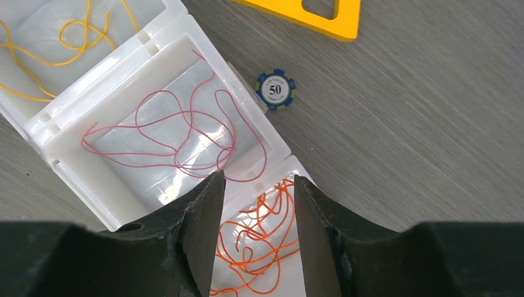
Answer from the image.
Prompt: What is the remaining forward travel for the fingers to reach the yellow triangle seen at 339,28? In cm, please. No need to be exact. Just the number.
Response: 16

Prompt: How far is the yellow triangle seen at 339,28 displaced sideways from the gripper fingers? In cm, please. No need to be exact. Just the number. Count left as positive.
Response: -7

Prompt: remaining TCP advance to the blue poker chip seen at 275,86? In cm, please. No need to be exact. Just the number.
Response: 13

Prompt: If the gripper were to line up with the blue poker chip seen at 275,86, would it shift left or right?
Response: right

